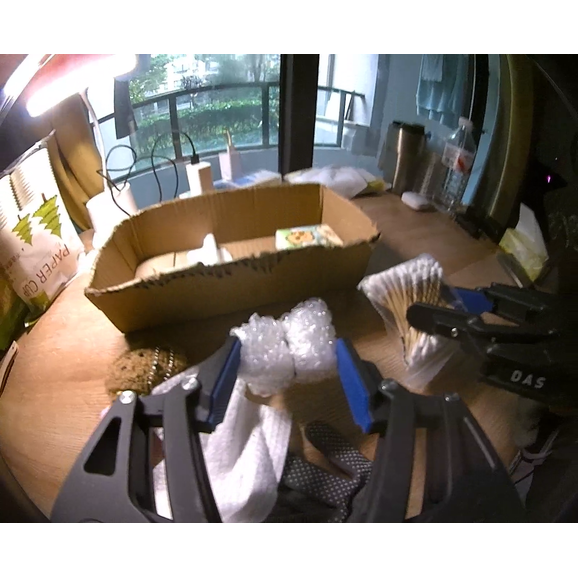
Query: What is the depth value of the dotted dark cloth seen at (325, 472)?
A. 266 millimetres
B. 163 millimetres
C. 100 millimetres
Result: C
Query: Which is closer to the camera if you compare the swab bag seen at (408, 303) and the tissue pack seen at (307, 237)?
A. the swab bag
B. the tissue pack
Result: A
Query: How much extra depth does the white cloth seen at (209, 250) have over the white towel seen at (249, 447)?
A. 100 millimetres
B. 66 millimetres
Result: A
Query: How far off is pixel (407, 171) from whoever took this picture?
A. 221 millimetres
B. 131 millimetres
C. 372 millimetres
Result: C
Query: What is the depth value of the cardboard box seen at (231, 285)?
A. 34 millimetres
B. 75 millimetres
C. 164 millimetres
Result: C
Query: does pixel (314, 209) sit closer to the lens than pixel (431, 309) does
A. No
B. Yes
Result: A
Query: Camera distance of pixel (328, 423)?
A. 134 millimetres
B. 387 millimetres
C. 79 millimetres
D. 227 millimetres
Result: A
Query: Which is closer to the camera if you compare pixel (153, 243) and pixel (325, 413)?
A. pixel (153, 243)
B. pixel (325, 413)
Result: B
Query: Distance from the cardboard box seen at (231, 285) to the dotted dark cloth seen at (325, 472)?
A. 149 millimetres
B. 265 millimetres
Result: A
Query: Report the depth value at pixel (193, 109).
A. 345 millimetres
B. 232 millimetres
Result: A
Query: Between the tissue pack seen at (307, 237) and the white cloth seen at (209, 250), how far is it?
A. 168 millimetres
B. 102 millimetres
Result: B
